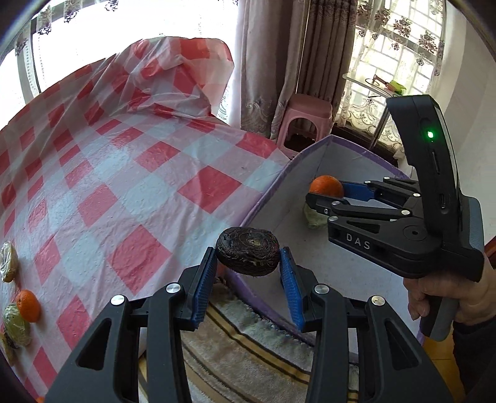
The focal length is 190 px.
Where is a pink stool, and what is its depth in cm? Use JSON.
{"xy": [307, 107], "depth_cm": 97.2}
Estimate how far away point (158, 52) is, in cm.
23.9
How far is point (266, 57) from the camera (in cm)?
75.0
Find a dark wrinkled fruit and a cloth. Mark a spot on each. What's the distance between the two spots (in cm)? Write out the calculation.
Dark wrinkled fruit: pixel (248, 251), depth ≈ 10.9 cm
Cloth: pixel (123, 177), depth ≈ 22.2 cm
Gap in the image plane ≈ 18.7 cm
Depth gap = 22.2 - 10.9 = 11.3 cm
Distance = √(gap in the image plane² + depth gap²) = √(18.7² + 11.3²) = 21.8 cm
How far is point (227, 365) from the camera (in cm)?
10.8
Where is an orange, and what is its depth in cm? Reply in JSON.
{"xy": [326, 185], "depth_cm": 18.6}
